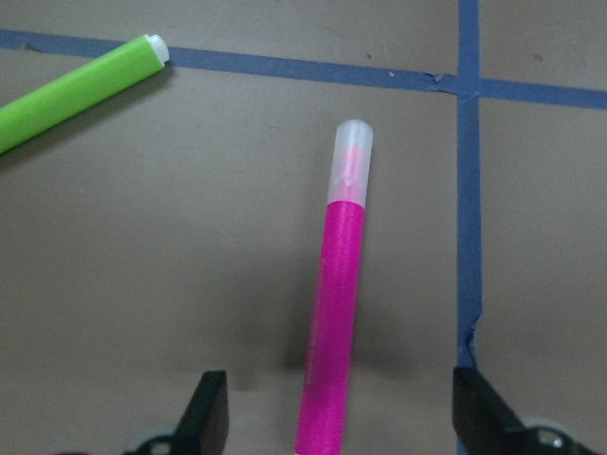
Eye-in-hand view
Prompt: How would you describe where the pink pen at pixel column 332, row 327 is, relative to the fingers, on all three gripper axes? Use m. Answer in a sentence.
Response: The hand-frame displacement from the fingertips to the pink pen is 0.002 metres left, 0.021 metres up and 0.003 metres forward.

